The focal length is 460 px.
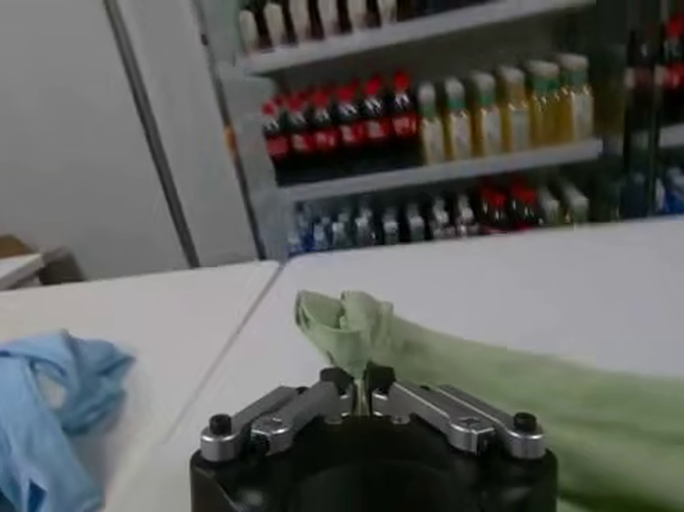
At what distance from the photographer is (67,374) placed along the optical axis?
1.222 ft

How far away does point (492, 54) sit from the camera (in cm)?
137.9

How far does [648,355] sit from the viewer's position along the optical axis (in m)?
0.336

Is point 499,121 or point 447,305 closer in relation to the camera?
point 447,305

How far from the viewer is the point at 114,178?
2036 mm

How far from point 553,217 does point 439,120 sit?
1.330 feet

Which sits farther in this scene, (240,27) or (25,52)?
(25,52)

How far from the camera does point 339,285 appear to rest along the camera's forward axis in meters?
0.528

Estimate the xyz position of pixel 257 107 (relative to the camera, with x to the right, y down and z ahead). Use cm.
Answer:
(-24.9, -43.2, 133.4)

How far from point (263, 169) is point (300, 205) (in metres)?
0.307

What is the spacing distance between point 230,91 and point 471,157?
0.658 m

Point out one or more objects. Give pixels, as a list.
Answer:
- green cloth [539, 402]

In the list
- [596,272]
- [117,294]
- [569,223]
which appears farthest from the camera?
[569,223]

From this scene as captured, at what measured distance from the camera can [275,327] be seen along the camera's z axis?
469 mm

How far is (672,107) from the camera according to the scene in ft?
3.675

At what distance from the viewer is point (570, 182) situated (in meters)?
1.352

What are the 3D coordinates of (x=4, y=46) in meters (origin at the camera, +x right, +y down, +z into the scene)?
(-1.401, -0.869, 1.860)

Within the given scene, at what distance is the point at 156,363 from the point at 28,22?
202.6cm
